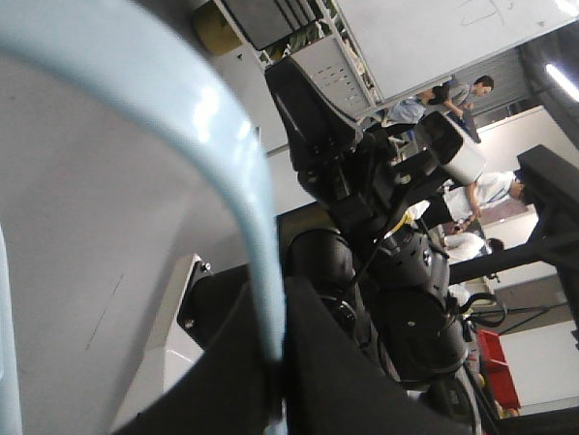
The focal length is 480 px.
| point <365, 248> camera range | 37.6 cm |
| closer: point <267, 346> or point <498, 37> | Point <267, 346> |
| depth at point <436, 267> | 40.8 cm |
